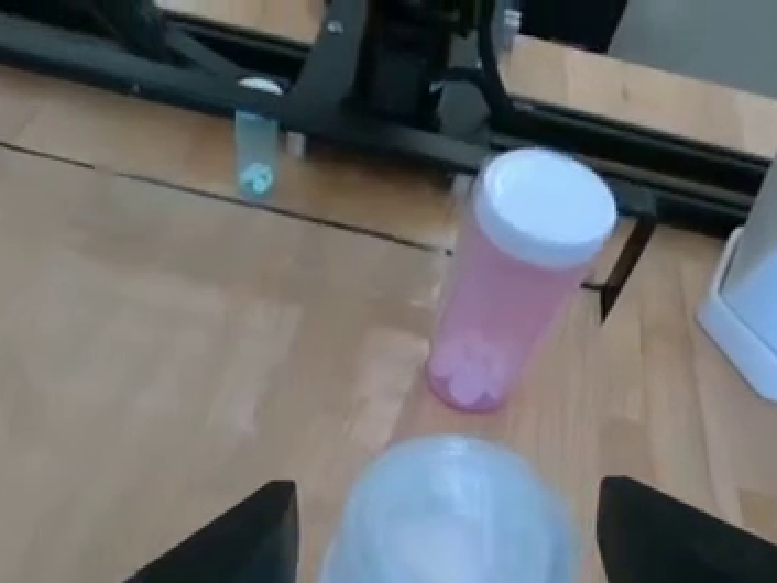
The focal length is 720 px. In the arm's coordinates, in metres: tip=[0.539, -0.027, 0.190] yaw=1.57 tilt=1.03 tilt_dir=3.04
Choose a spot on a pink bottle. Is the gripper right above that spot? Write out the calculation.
Pink bottle: pixel (538, 221)
Where the gripper would land: (461, 515)
Gap right in the image ≈ 0.013 m
Gap up in the image ≈ 0.053 m
Image right, in the arm's axes = (cos(yaw), sin(yaw)) = (cos(1.57), sin(1.57)) = (0.001, 1.000)
Image up, in the arm's axes = (-sin(yaw), cos(yaw)) = (-1.000, 0.001)
Move = gap right · image right + gap up · image up = 0.013 · (0.001, 1.000) + 0.053 · (-1.000, 0.001) = (-0.053, 0.013) m
New position = tip + move = (0.539, -0.027) + (-0.053, 0.013) = (0.486, -0.014) m
Distance to move = √((-0.053)² + 0.013²) = 0.055 m
Lined up (within 0.02 m)? 0.055 ≥ 0.02, so no
